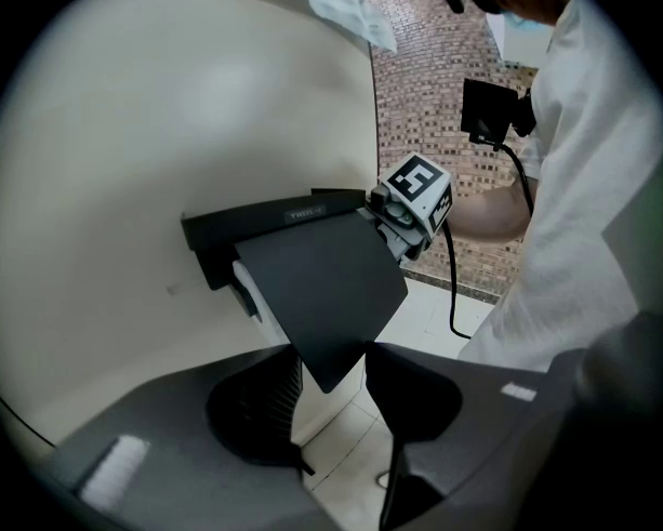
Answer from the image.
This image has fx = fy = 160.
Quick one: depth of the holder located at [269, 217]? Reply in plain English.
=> The camera is separated from the holder located at [269, 217] by 0.10m.
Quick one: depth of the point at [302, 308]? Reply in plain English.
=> The camera is separated from the point at [302, 308] by 0.10m.
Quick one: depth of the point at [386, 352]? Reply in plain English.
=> The camera is separated from the point at [386, 352] by 0.07m.
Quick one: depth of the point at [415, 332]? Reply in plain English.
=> The camera is separated from the point at [415, 332] by 1.30m.
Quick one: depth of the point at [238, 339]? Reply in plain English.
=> The camera is separated from the point at [238, 339] by 0.22m.
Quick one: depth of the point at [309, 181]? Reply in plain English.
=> The camera is separated from the point at [309, 181] by 0.23m.
